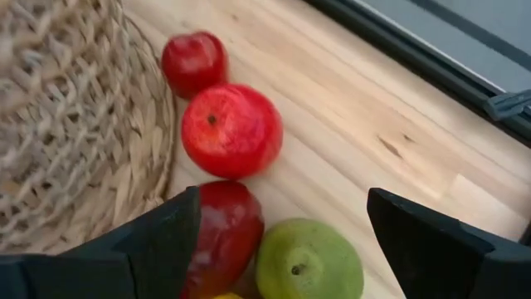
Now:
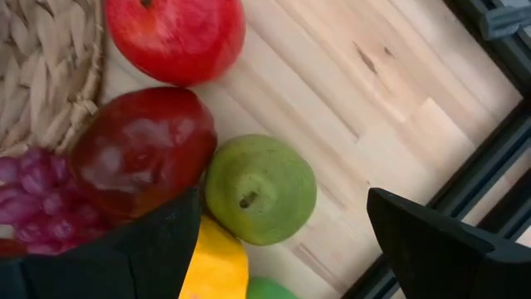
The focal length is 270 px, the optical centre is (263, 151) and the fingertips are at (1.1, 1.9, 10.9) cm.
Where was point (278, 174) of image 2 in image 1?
[322, 248]
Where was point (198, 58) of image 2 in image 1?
[248, 155]
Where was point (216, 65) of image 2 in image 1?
[261, 160]
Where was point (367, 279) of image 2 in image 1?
out of view
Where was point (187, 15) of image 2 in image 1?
[241, 125]
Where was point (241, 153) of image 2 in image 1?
[288, 231]
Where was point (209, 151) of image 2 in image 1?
[258, 235]
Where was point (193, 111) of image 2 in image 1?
[244, 199]
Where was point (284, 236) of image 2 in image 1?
out of view
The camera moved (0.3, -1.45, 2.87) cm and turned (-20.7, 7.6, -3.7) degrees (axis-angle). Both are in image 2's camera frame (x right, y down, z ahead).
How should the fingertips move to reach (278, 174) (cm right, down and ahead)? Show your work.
Match in image 1: (322, 248)
Lens distortion: small
Without the rotation = (322, 248) rotated by (20.7, -7.6, 3.7) degrees = (280, 148)
Shift in y = 148 - 174 = -26 px
Pixels from centre = 148 - 151 = -3 px
Depth = (focal length × move down - pixels from centre × move ahead) / shift = (270 × (-1.45) - (-3) × 2.87) / (-26) = (-391.5 - (-8.61)) / (-26) = -382.89 / (-26) = 14.7 cm
Right of the camera = (x - centre x) × depth / focal length = (278 - 263) × 14.7 / 270 = 0.8 cm
Down from the camera = (y - centre y) × depth / focal length = (174 - 151) × 14.7 / 270 = 1.3 cm
From the fingertips = (right, down, depth) - fingertips = (0.8, 1.3, 14.7) - (1.1, 1.9, 10.9) = (-0.3, -0.6, 3.8) cm
Between the fingers? no
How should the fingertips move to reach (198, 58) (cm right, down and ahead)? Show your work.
Match in image 1: (248, 155)
Lens distortion: small
Without the rotation = (248, 155) rotated by (20.7, -7.6, 3.7) degrees = (212, 50)
Shift in x = 212 - 198 = 14 px
Pixels from centre = 212 - 263 = -51 px
Depth = (focal length × move right - pixels from centre × move ahead) / shift = (270 × 0.3 - (-51) × 2.87) / 14 = (81 - (-146.37)) / 14 = 227.37 / 14 = 16.2 cm
Right of the camera = (x - centre x) × depth / focal length = (198 - 263) × 16.2 / 270 = -3.9 cm
Down from the camera = (y - centre y) × depth / focal length = (58 - 151) × 16.2 / 270 = -5.6 cm
From the fingertips = (right, down, depth) - fingertips = (-3.9, -5.6, 16.2) - (1.1, 1.9, 10.9) = (-5.0, -7.5, 5.3) cm
Between the fingers? no
